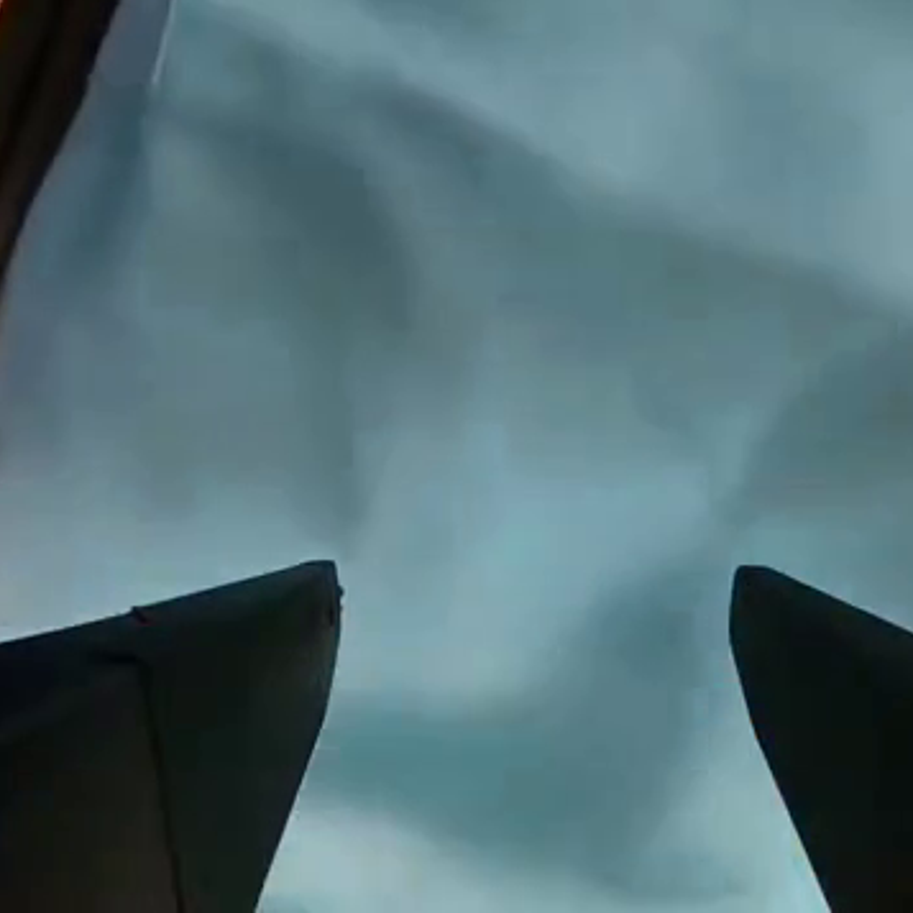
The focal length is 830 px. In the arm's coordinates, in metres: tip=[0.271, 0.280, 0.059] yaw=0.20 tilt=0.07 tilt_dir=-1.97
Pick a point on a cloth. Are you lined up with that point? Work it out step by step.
Cloth: pixel (515, 453)
Spot straight below the gripper: (532, 426)
Gap right in the picture ≈ -0.003 m
Gap up in the picture ≈ -0.006 m
Picture right, in the arm's axes = (cos(yaw), sin(yaw)) = (cos(0.20), sin(0.20)) = (0.980, 0.199)
Picture up, in the arm's axes = (-sin(yaw), cos(yaw)) = (-0.199, 0.980)
Move = gap right × picture right + gap up × picture up = -0.003 × (0.980, 0.199) + (-0.006) × (-0.199, 0.980) = (-0.002, -0.006) m
New position = tip + move = (0.271, 0.280) + (-0.002, -0.006) = (0.269, 0.274) m
Length of the move = √((-0.002)² + (-0.006)²) = 0.006 m
Lined up (within 0.02 m)? 0.006 < 0.02, so yes
